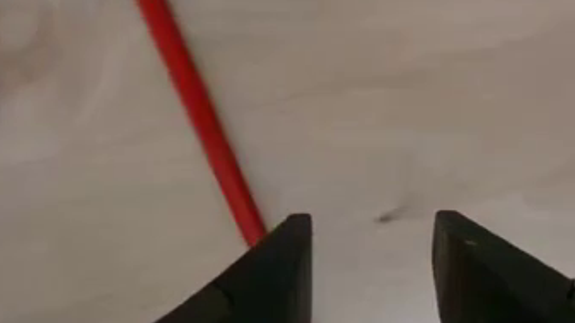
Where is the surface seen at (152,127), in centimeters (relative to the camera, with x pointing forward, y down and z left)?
(16.5, -1.0, 4.0)

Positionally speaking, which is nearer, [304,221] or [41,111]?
[304,221]

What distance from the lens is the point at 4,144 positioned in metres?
0.164

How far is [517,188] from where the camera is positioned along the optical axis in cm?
18.1

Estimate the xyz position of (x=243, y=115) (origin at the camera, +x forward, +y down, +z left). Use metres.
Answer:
(0.165, -0.014, 0.013)

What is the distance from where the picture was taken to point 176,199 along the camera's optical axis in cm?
17.3

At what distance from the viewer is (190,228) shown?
0.580 ft

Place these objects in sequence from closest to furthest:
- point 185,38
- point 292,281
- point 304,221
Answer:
point 292,281 → point 304,221 → point 185,38

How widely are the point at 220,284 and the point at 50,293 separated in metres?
0.130

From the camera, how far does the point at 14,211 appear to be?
171 mm

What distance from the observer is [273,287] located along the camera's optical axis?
73 mm

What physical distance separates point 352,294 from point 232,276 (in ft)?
0.398

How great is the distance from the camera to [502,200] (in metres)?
0.182

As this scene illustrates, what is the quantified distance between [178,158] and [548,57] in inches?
4.63

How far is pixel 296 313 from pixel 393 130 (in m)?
0.097

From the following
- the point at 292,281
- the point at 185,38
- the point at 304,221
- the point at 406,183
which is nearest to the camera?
the point at 292,281

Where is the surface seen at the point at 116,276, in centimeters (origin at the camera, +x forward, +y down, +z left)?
(18.1, 3.7, 5.5)

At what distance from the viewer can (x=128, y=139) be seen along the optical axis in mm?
166

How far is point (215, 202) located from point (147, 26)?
0.186 ft

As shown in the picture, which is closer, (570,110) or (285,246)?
(285,246)

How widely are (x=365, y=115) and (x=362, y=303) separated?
0.067m

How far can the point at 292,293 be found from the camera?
79 millimetres

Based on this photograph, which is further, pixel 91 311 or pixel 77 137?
pixel 91 311
